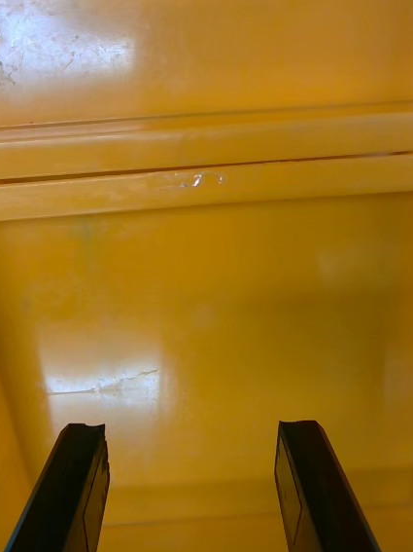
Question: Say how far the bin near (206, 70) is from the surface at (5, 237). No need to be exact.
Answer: From the bin near (206, 70) to the surface at (5, 237) it is 0.15 m.

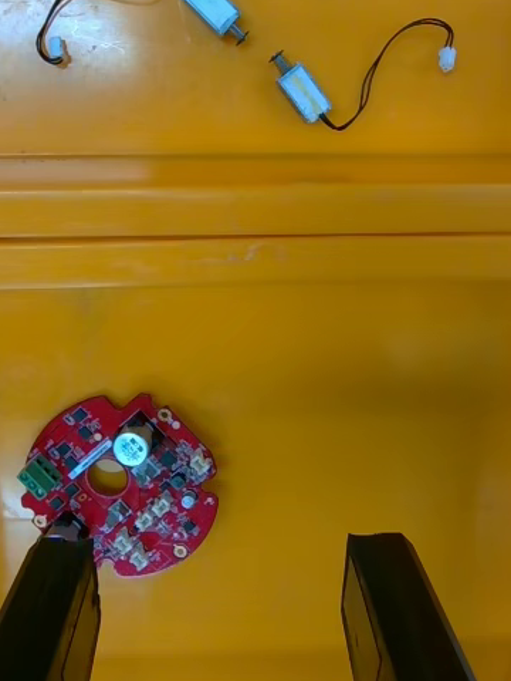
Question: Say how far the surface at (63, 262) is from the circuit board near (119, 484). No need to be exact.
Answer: From the surface at (63, 262) to the circuit board near (119, 484) it is 0.14 m.

